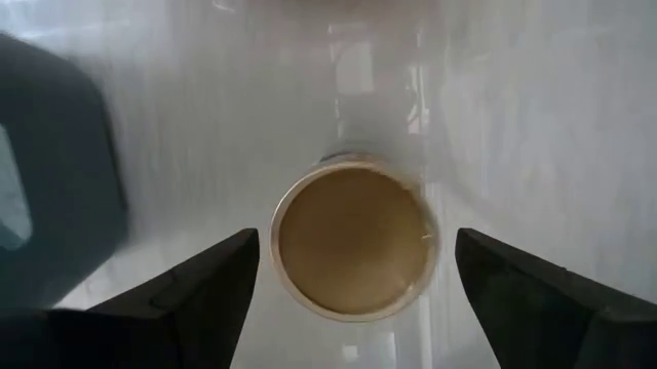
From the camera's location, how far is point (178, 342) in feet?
0.199

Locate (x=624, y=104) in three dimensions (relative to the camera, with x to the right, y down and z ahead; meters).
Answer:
(0.175, -0.050, 0.195)

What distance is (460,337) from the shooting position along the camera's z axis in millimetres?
238

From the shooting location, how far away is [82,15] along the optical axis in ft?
0.695

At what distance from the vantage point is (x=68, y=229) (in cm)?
18.2

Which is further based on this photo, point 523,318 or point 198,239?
point 198,239

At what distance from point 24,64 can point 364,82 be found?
183 mm

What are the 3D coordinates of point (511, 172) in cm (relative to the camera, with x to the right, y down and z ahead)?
(11.5, -1.0, 21.0)

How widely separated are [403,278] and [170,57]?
0.654 ft

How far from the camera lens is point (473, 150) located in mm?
209

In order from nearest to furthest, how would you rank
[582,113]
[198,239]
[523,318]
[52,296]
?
1. [523,318]
2. [52,296]
3. [582,113]
4. [198,239]

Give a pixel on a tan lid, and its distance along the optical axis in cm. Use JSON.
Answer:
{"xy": [353, 238], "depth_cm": 11.1}

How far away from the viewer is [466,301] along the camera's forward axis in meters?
0.232

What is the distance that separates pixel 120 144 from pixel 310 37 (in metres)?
0.149

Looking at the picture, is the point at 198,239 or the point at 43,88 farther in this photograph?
the point at 198,239

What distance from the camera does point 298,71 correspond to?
20.8 cm

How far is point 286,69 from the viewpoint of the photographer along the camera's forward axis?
208 mm

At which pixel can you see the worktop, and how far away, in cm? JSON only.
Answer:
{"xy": [534, 122], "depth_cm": 20.2}

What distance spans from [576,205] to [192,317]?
0.773ft
